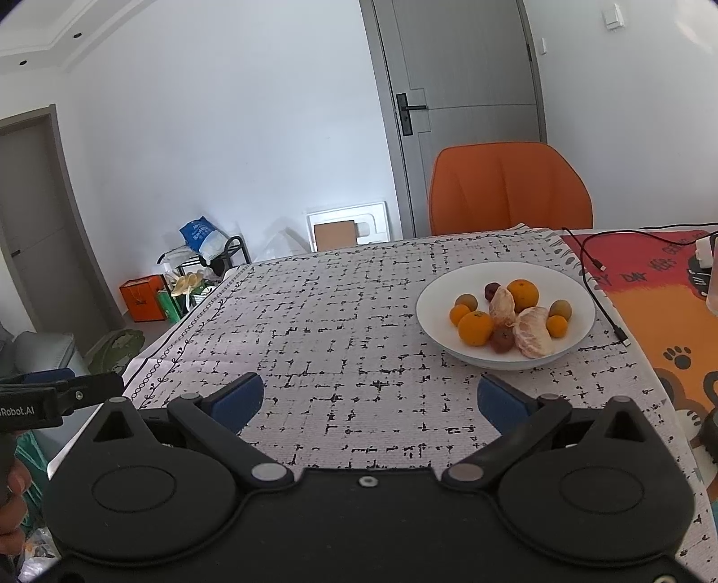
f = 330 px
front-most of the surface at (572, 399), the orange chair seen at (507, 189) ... surface at (572, 399)
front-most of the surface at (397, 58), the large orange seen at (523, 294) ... large orange seen at (523, 294)
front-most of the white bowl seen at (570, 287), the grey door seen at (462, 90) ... white bowl
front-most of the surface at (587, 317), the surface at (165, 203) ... surface at (587, 317)
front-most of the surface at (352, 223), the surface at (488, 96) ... surface at (488, 96)
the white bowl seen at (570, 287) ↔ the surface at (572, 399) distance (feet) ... 0.5
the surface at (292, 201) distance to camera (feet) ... 6.3
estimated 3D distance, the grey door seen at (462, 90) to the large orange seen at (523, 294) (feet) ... 5.2
